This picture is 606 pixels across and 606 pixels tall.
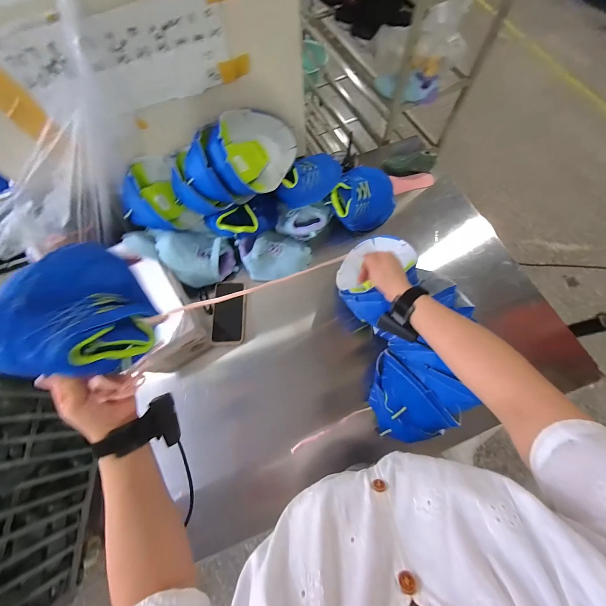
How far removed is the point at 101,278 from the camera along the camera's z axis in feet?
1.29

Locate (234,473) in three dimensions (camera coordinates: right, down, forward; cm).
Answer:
(-15.1, 37.8, 58.9)

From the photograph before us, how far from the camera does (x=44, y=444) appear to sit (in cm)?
90.7

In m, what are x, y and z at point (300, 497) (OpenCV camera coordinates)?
(-0.003, 0.204, 0.278)

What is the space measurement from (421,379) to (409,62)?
830 mm

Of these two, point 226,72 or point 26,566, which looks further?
point 26,566

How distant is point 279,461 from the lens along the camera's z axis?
615 millimetres

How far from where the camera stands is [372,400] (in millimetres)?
535

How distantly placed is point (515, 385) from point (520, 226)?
1771mm

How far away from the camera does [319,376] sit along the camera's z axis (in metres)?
0.66

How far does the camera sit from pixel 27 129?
501 millimetres

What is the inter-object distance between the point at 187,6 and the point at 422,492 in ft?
2.38

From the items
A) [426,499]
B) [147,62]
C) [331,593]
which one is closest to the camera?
[331,593]

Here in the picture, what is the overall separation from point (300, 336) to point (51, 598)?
1.32m

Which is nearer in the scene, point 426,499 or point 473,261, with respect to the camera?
point 426,499

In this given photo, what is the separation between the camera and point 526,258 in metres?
1.51

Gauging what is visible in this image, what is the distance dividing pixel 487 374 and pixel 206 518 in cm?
58.8

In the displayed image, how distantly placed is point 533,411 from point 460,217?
603 mm

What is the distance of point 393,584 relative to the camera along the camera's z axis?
0.19 m

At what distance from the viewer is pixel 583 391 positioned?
4.080 ft

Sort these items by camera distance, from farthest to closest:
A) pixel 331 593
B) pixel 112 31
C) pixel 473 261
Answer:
pixel 473 261 > pixel 112 31 > pixel 331 593

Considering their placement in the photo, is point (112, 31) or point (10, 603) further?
point (10, 603)

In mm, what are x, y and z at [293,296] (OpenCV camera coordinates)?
(-25, -17, 671)
